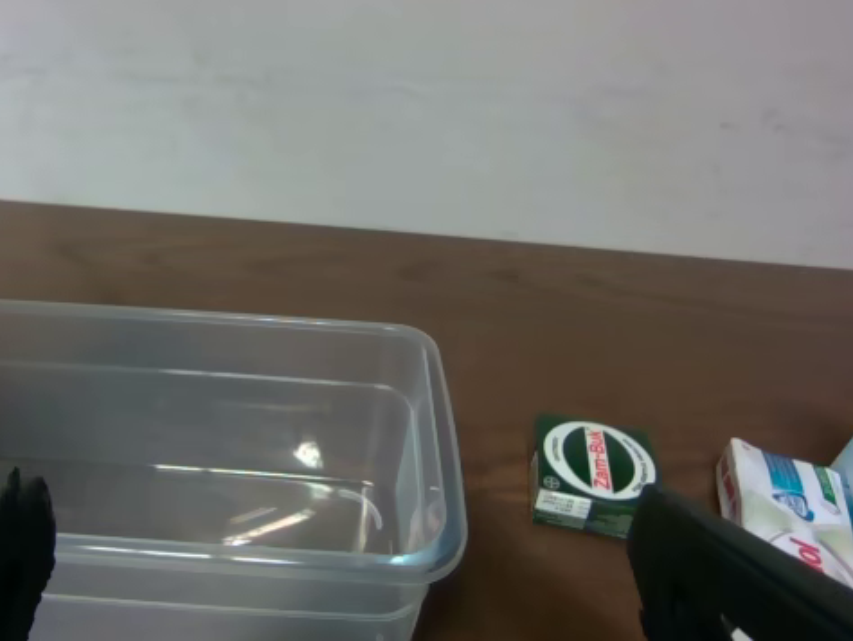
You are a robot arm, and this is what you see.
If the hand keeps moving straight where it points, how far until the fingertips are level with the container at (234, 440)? about 18.0 cm
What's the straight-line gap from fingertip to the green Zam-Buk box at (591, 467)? about 24.5 cm
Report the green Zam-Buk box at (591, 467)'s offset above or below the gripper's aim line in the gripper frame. down by 12.4 cm
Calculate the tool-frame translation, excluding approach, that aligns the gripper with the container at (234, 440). left by 5.7 cm, down by 11.7 cm
